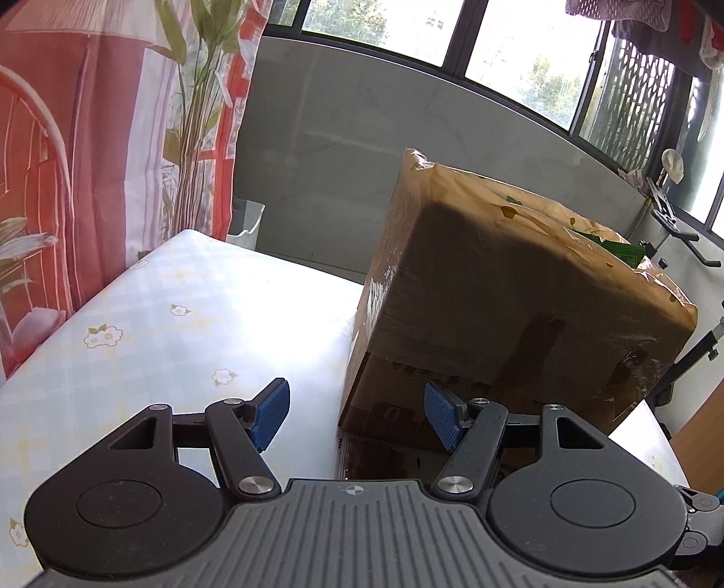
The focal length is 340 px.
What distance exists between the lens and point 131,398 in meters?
0.24

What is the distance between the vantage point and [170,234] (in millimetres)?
551

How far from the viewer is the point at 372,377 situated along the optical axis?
248mm

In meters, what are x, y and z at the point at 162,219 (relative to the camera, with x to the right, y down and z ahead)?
(-0.330, -0.147, 0.500)

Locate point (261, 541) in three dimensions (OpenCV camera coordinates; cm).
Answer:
(-1.6, 3.9, 4.5)

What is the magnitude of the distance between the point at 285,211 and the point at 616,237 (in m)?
1.35

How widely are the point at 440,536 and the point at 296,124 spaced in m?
1.47

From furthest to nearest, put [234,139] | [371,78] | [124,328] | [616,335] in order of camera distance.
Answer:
[371,78] > [234,139] > [124,328] > [616,335]

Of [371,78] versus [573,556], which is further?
[371,78]

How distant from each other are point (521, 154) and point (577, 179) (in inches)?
14.96

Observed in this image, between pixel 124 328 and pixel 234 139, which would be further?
pixel 234 139

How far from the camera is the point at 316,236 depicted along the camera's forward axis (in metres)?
1.55

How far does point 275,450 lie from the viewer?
255 mm

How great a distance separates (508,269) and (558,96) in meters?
1.78

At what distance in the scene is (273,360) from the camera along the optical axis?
34.0 cm

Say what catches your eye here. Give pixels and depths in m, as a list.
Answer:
- green bag (620, 246): 0.248 m
- white bin (246, 217): 1.095 m
- red curtain (91, 158): 0.276 m
- table (172, 326): 0.333 m
- box (511, 308): 0.202 m

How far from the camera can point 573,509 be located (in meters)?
0.04

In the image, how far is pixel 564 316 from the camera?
0.20 metres
